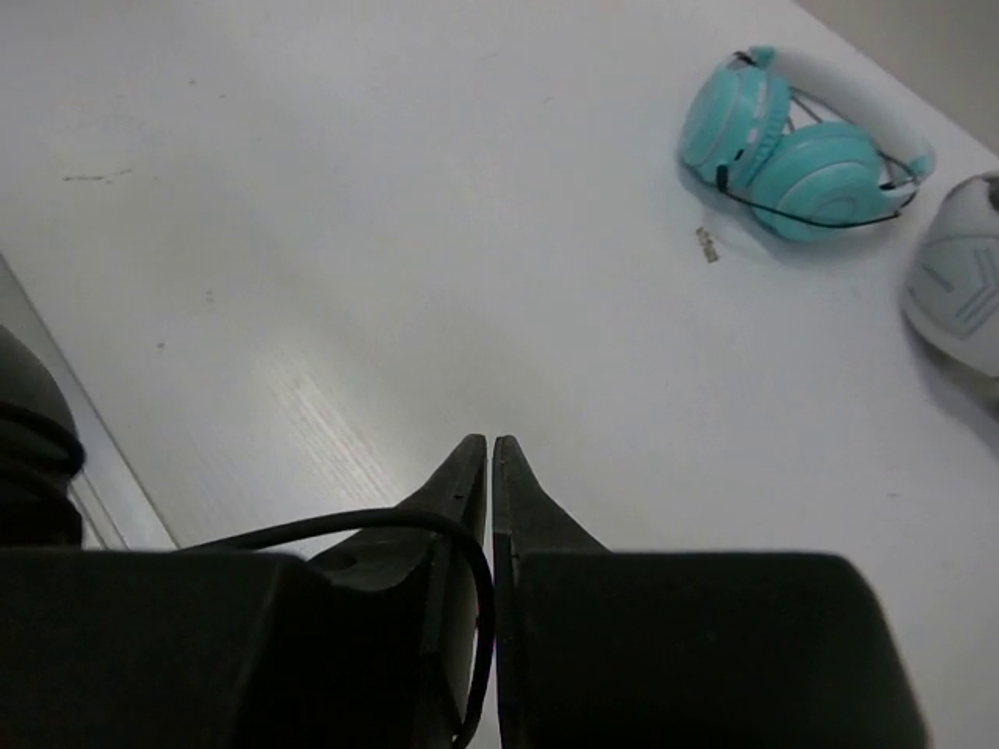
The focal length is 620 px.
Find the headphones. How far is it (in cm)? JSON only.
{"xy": [809, 183], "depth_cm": 40.2}
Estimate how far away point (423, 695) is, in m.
0.062
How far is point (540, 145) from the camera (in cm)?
46.5
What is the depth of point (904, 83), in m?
0.565
